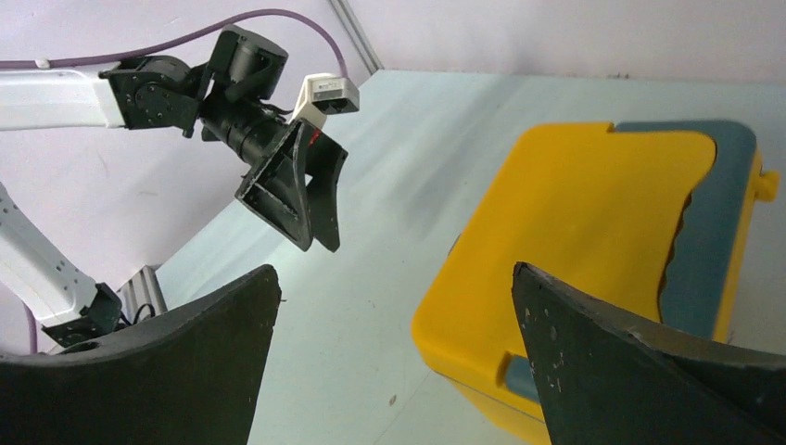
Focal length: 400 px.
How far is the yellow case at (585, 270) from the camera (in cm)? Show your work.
Physical size ≈ 13.1 cm
Endpoints: (478, 206), (658, 314)
Size in the image = √((658 - 478)² + (314 - 206)²) = 210 px
Distance from the camera = focal length × physical size / size in the image = 400 × 13.1 / 210 = 25.0 cm
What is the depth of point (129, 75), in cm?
37.7
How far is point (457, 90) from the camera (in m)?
0.745
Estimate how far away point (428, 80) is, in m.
0.828
